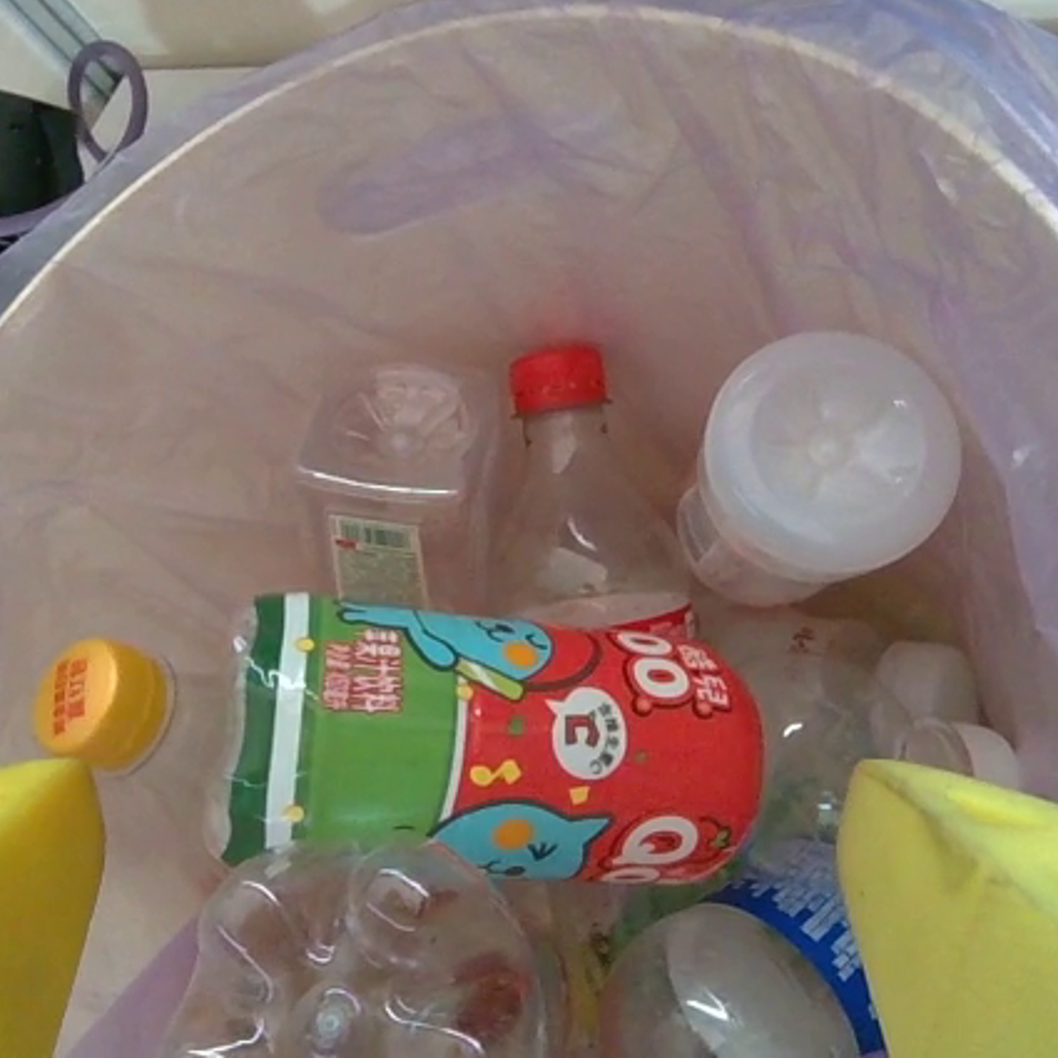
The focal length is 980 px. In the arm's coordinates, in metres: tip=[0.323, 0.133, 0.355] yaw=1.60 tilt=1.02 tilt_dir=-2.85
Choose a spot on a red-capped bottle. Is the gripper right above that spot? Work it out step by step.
Red-capped bottle: pixel (588, 558)
Where the gripper would land: (763, 923)
Gap right in the picture ≈ -0.036 m
Gap up in the picture ≈ 0.101 m
Picture right, in the arm's axes = (cos(yaw), sin(yaw)) = (cos(1.60), sin(1.60)) = (-0.029, 1.000)
Picture up, in the arm's axes = (-sin(yaw), cos(yaw)) = (-1.000, -0.029)
Move = gap right * picture right + gap up * picture up = -0.036 * (-0.029, 1.000) + 0.101 * (-1.000, -0.029) = (-0.100, -0.039) m
Goal = tip + move = (0.323, 0.133) + (-0.100, -0.039) = (0.223, 0.094) m
Distance to move = sqrt((-0.100)^2 + (-0.039)^2) = 0.107 m
Lined up (within 0.02 m)? 0.107 >= 0.02, so no
